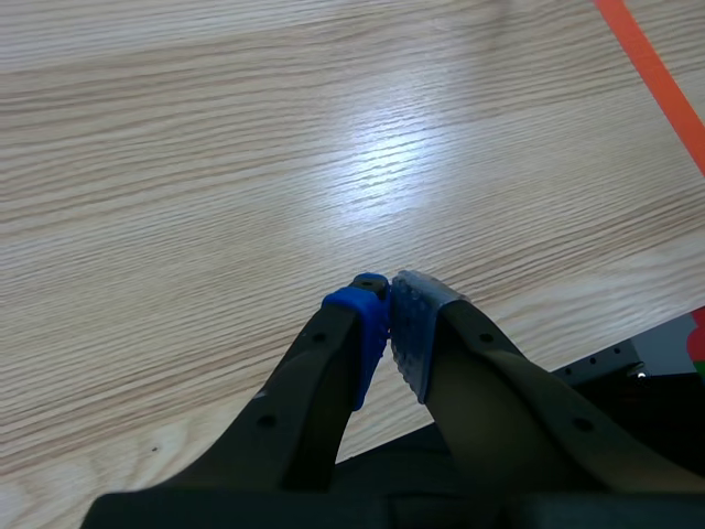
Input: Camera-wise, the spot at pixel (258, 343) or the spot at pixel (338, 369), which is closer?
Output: The spot at pixel (338, 369).
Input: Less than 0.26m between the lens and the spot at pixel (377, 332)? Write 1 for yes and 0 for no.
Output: 1
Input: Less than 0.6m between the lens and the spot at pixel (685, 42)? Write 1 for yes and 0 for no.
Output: 1
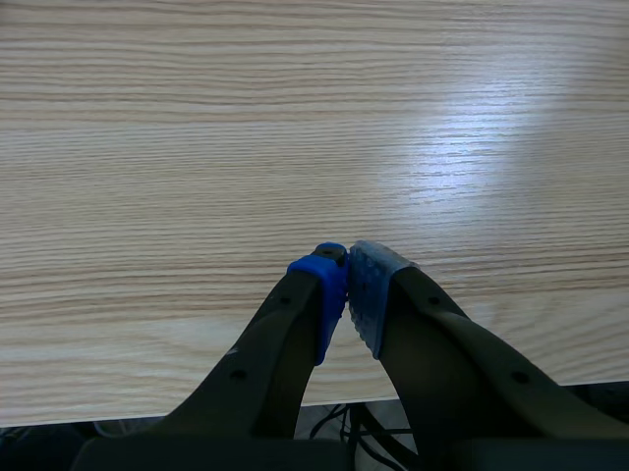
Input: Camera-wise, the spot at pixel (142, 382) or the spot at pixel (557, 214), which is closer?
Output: The spot at pixel (142, 382).
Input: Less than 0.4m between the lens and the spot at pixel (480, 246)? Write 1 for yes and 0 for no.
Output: 1
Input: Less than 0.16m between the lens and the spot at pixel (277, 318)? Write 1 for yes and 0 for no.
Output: 1
